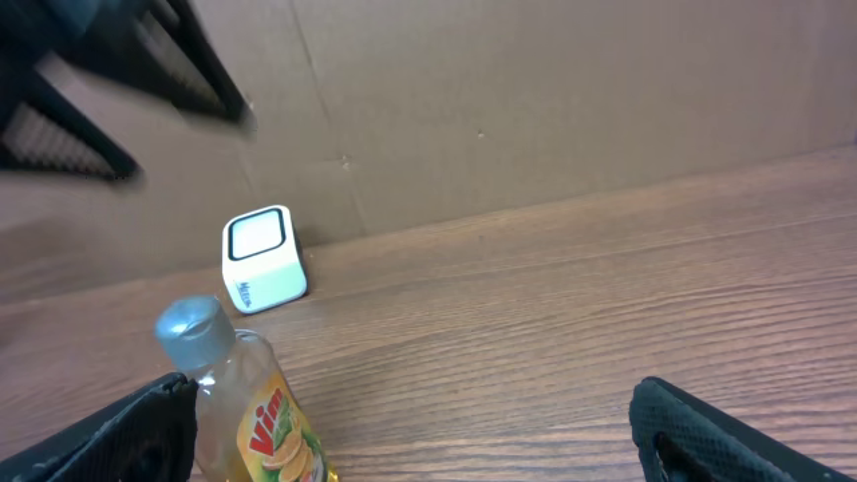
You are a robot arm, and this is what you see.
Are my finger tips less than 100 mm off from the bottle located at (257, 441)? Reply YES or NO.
NO
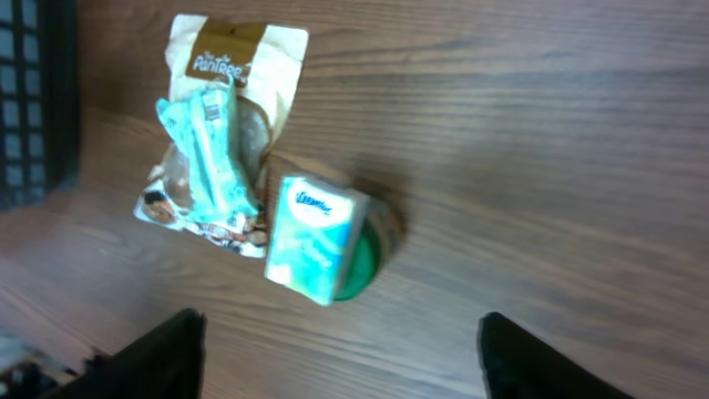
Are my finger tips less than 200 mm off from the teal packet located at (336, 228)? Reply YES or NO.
YES
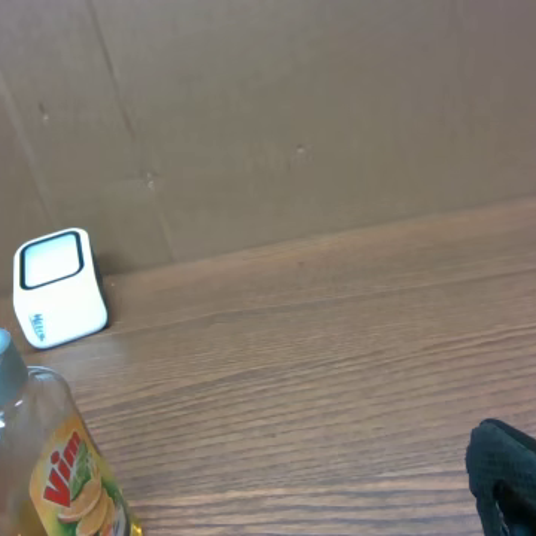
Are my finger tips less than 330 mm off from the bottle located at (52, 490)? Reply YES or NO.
YES
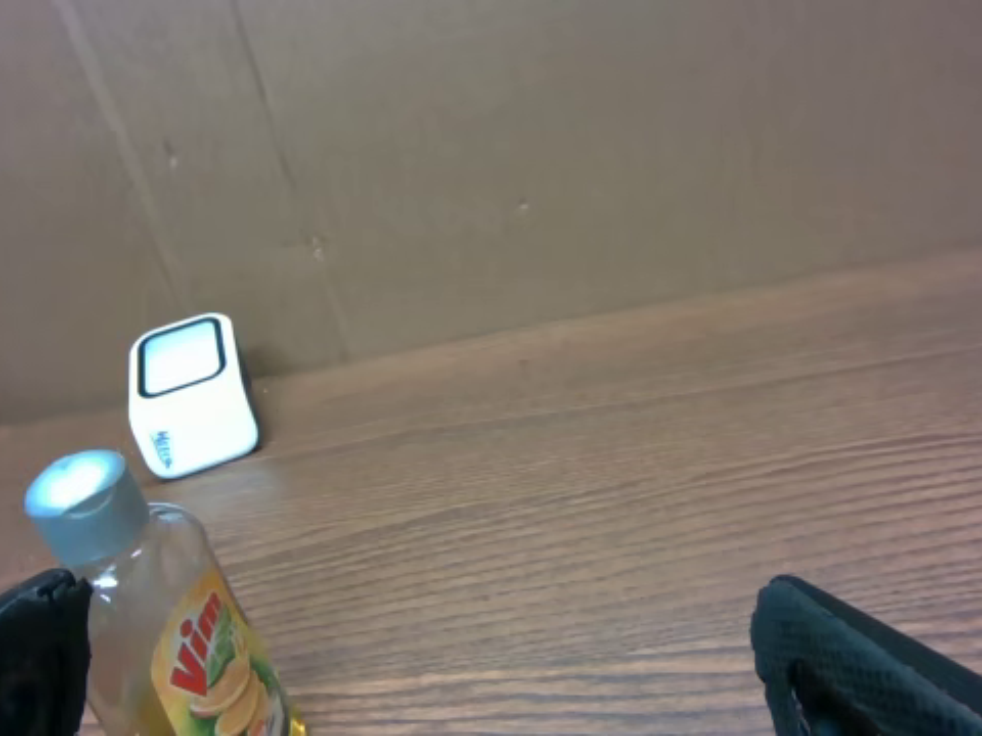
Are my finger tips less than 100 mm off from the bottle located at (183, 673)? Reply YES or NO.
NO
